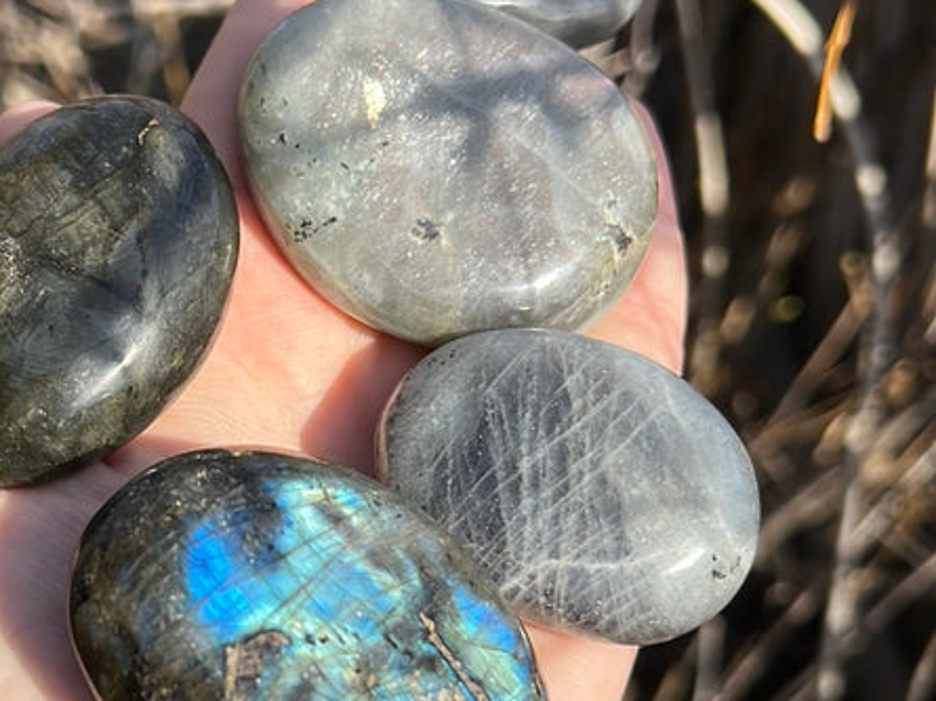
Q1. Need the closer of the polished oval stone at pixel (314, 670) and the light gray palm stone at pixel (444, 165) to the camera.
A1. the polished oval stone

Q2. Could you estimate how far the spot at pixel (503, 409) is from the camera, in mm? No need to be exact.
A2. 276 mm

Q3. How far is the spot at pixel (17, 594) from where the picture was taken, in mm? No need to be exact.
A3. 263 mm

